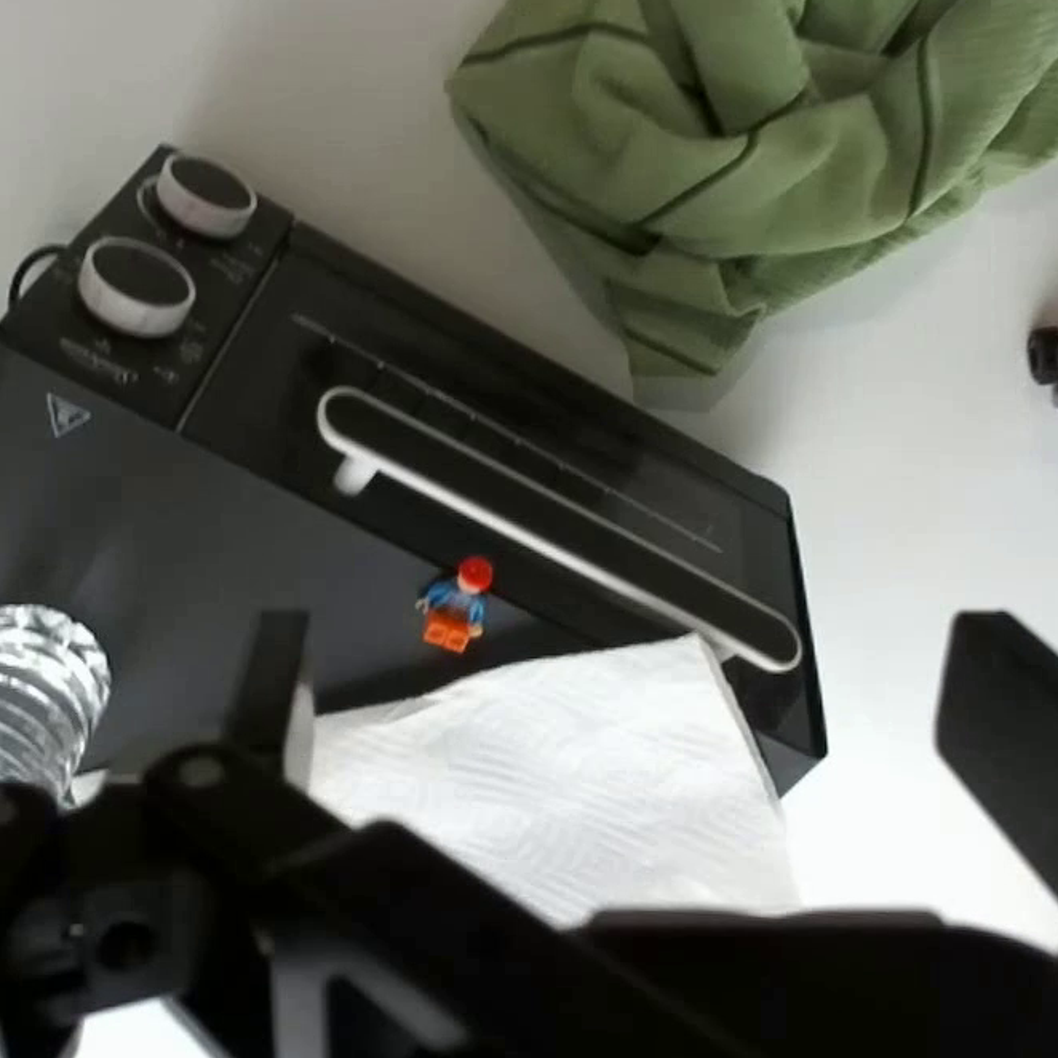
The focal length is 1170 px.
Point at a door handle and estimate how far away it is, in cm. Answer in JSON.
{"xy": [398, 448], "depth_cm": 40.7}
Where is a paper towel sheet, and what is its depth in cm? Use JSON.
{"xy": [569, 767], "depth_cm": 46.9}
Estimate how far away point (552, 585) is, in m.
0.454
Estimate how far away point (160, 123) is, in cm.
55.6
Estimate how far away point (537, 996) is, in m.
0.078
